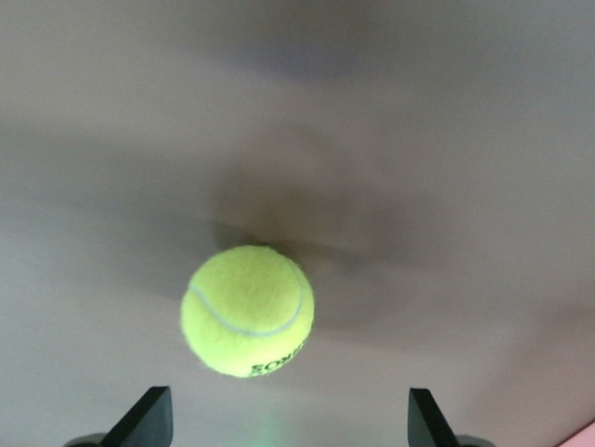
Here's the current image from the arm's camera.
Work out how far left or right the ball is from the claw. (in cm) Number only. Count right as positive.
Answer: -2.2
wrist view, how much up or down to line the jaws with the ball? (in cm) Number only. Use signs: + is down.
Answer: -3.0
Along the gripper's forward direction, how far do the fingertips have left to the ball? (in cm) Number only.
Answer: 2.2
